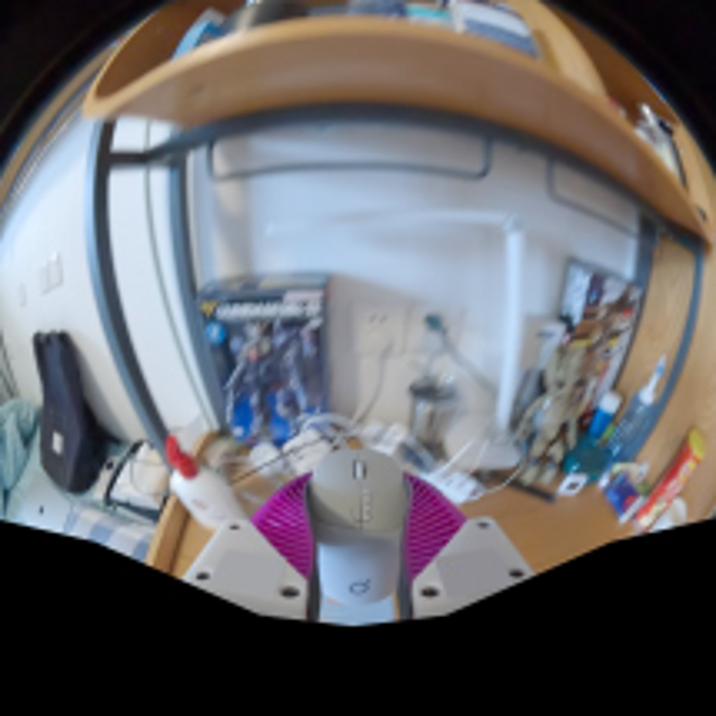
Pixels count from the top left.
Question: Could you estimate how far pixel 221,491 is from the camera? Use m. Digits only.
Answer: 0.296

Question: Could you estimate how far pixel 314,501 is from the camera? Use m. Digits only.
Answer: 0.120

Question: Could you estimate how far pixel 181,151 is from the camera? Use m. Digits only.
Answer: 0.213

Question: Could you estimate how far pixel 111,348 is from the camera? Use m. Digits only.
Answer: 0.234

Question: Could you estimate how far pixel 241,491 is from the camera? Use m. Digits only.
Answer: 0.424

